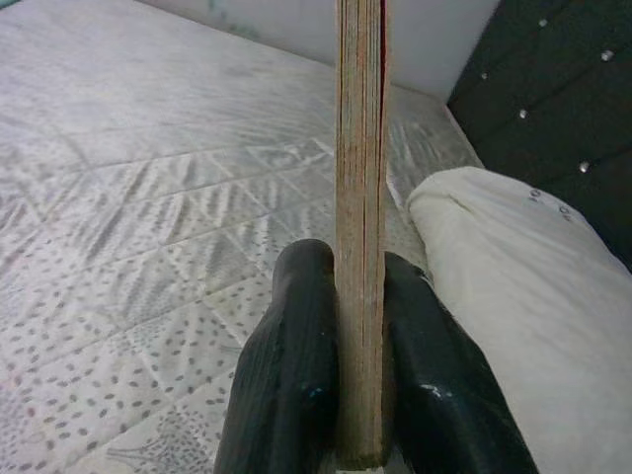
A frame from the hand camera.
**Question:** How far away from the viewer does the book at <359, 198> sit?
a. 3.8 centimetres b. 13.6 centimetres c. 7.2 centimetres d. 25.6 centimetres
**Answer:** c

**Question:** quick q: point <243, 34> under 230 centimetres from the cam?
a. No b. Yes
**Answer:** b

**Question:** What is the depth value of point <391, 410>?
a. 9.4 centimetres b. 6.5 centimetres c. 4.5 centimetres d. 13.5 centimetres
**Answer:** b

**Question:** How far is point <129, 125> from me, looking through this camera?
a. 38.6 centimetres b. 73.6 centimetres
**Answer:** b

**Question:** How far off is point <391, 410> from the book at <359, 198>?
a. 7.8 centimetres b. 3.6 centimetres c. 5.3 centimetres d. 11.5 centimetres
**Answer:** b

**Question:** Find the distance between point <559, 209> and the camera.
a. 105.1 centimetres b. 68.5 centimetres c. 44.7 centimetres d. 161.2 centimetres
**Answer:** b

